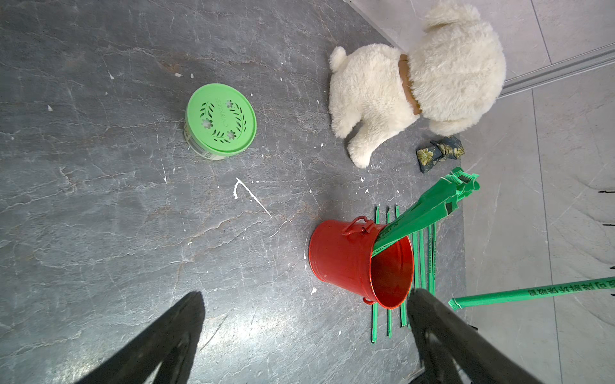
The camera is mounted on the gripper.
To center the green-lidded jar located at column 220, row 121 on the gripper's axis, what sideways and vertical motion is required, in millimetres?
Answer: You'd move 85 millimetres left and 43 millimetres up.
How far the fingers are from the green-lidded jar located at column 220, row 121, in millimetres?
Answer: It's 181 millimetres.
